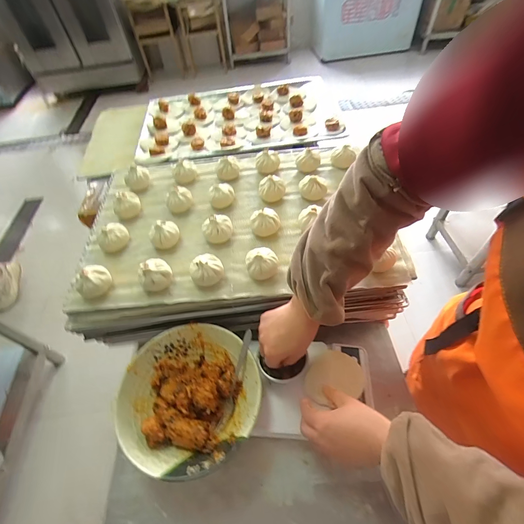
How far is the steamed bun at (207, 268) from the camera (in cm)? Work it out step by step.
Opposite edges: (189, 271), (224, 271)
Physical size ≈ 6.0 cm
Size in the image = 224 − 189 = 35 px
Focal length ≈ 300 px
Depth = focal length × physical size ÷ size in the image = 300 × 6.0 ÷ 35 = 51.4 cm
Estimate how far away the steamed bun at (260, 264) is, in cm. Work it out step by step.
Opposite edges: (261, 247), (261, 281)
Physical size ≈ 5.8 cm
Size in the image = 281 − 247 = 34 px
Depth = focal length × physical size ÷ size in the image = 300 × 5.8 ÷ 34 = 51.2 cm
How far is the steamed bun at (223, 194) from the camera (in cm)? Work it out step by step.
Opposite edges: (222, 183), (222, 209)
Physical size ≈ 5.6 cm
Size in the image = 209 − 183 = 26 px
Depth = focal length × physical size ÷ size in the image = 300 × 5.6 ÷ 26 = 64.6 cm
